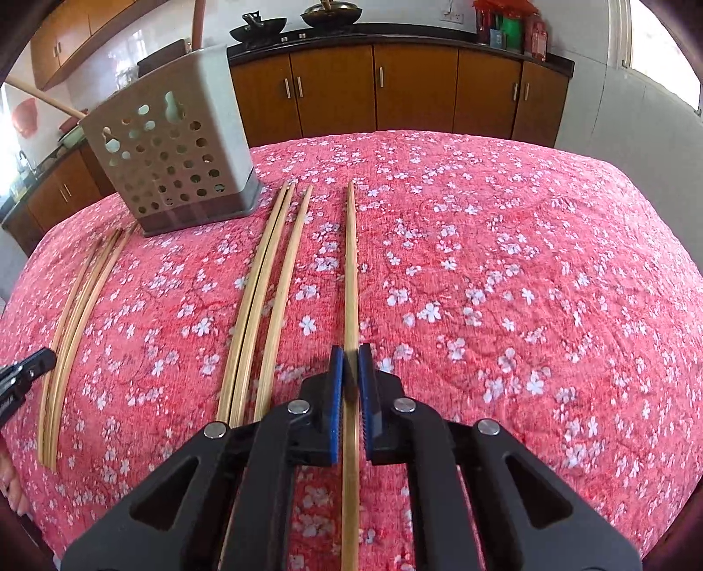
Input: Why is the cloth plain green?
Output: It's pink with white flowers, not plain green.
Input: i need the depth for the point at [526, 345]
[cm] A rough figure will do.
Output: The point at [526, 345] sits about 12 centimetres away.
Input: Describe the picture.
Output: A black gripper reaches over a light wooden stick on a pink floral cloth, with more sticks and a holed basket nearby and kitchen cabinets behind.
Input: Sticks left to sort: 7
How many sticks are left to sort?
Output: 7 sticks
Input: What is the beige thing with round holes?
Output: It is a perforated plastic basket.
